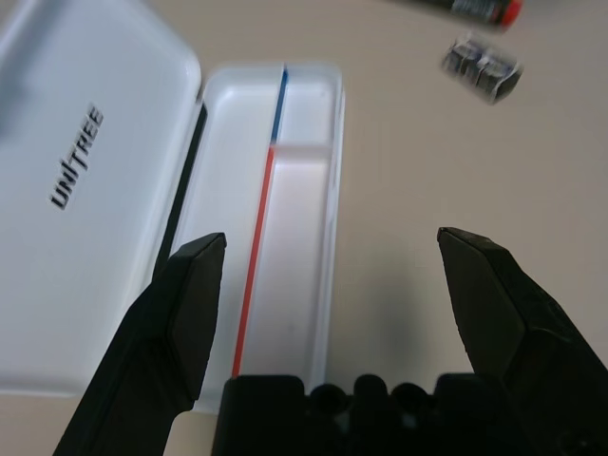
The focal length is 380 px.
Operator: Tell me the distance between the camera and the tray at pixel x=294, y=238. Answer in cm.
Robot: 19.4
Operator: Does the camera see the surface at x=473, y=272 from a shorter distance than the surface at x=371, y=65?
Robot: Yep.
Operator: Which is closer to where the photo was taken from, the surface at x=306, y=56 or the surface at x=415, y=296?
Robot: surface at x=415, y=296
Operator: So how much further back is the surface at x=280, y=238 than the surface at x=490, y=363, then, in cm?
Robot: 10.8
